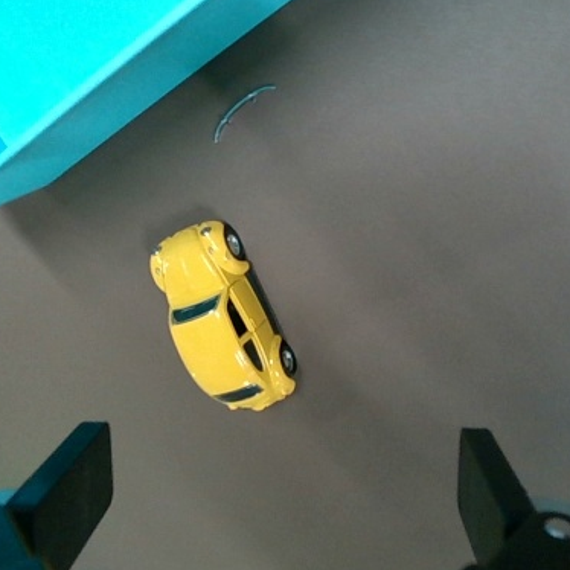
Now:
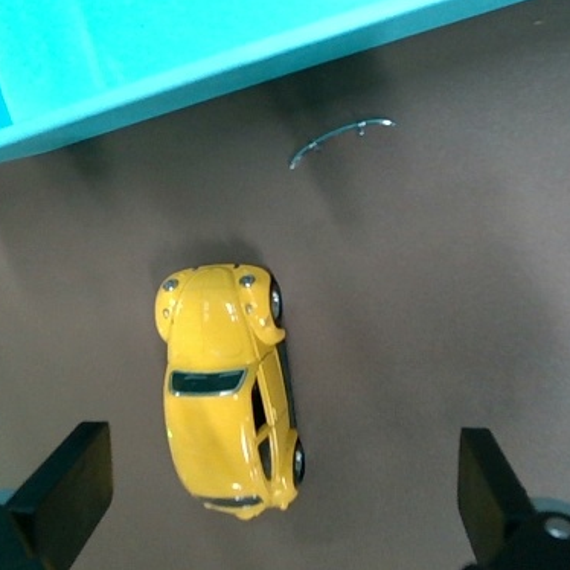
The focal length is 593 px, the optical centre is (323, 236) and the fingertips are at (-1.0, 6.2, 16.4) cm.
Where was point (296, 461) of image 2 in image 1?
[285, 357]
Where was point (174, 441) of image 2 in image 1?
[184, 356]
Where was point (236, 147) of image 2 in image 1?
[176, 138]
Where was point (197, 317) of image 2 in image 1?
[178, 267]
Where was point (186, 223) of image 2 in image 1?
[160, 205]
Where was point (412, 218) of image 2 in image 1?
[312, 152]
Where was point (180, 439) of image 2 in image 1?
[188, 354]
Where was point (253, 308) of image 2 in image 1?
[214, 249]
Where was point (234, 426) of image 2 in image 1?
[221, 337]
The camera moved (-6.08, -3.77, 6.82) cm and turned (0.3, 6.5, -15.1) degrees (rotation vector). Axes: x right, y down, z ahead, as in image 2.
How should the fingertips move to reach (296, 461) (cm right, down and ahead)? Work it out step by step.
In image 1: (285, 357)
Lens distortion: small
Corrected for the turn = (285, 357) rotated by (-0.3, -6.5, 15.1) degrees = (186, 339)
Shift in y = 339 − 461 = -122 px
Pixels from centre = 339 − 236 = 103 px
Depth = (focal length × move down − pixels from centre × move ahead) ÷ shift = (593 × (-3.77) − 103 × 6.82) ÷ (-122) = (-2235.61 − 702.46) ÷ (-122) = -2938.07 ÷ (-122) = 24.1 cm
Right of the camera = (x − centre x) × depth ÷ focal length = (296 − 323) × 24.1 ÷ 593 = -1.1 cm
Down from the camera = (y − centre y) × depth ÷ focal length = (461 − 236) × 24.1 ÷ 593 = 9.1 cm
From the fingertips = (right, down, depth) − fingertips = (-1.1, 9.1, 24.1) − (-1.0, 6.2, 16.4) = (-0.1, 2.9, 7.7) cm
Would the fingertips close on that exact spot? no
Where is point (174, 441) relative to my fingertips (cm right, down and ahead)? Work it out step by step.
In image 1: (184, 356)
Lens distortion: small
Corrected for the turn = (184, 356) rotated by (-0.3, -6.5, 15.1) degrees = (83, 313)
Shift in y = 313 − 441 = -128 px
Pixels from centre = 313 − 236 = 77 px
Depth = (focal length × move down − pixels from centre × move ahead) ÷ shift = (593 × (-3.77) − 77 × 6.82) ÷ (-128) = (-2235.61 − 525.14) ÷ (-128) = -2760.75 ÷ (-128) = 21.6 cm
Right of the camera = (x − centre x) × depth ÷ focal length = (174 − 323) × 21.6 ÷ 593 = -5.4 cm
Down from the camera = (y − centre y) × depth ÷ focal length = (441 − 236) × 21.6 ÷ 593 = 7.5 cm
From the fingertips = (right, down, depth) − fingertips = (-5.4, 7.5, 21.6) − (-1.0, 6.2, 16.4) = (-4.4, 1.3, 5.2) cm
Would the fingertips close on that exact spot? no
